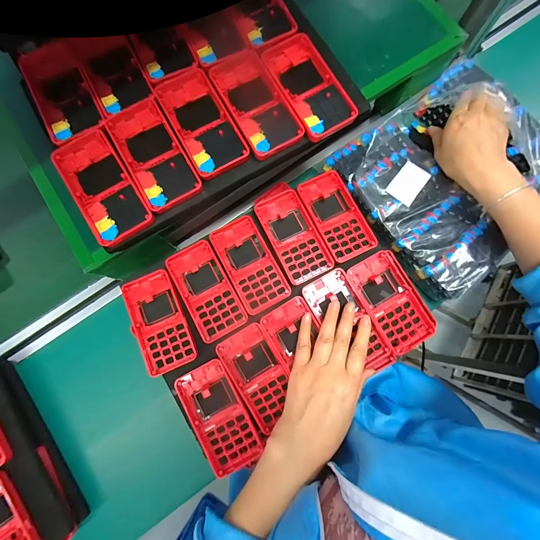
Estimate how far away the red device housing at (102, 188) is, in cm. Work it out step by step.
Endpoints: (72, 139), (130, 237)
True size ~ 12.5 cm
Apparent size = sqrt((130 - 72)**2 + (237 - 139)**2) = 114 px
Focal length ~ 270 px
Depth = focal length * true size / apparent size = 270 * 12.5 / 114 = 29.6 cm
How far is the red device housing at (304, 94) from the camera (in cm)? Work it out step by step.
Endpoints: (283, 40), (338, 131)
True size ~ 12.3 cm
Apparent size = sqrt((338 - 283)**2 + (131 - 40)**2) = 106 px
Depth = focal length * true size / apparent size = 270 * 12.3 / 106 = 31.3 cm
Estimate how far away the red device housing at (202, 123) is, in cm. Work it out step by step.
Endpoints: (175, 76), (228, 170)
True size ~ 12.3 cm
Apparent size = sqrt((228 - 175)**2 + (170 - 76)**2) = 108 px
Depth = focal length * true size / apparent size = 270 * 12.3 / 108 = 30.8 cm
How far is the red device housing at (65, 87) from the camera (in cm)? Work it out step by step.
Endpoints: (40, 47), (79, 133)
True size ~ 11.2 cm
Apparent size = sqrt((79 - 40)**2 + (133 - 47)**2) = 94 px
Depth = focal length * true size / apparent size = 270 * 11.2 / 94 = 32.2 cm
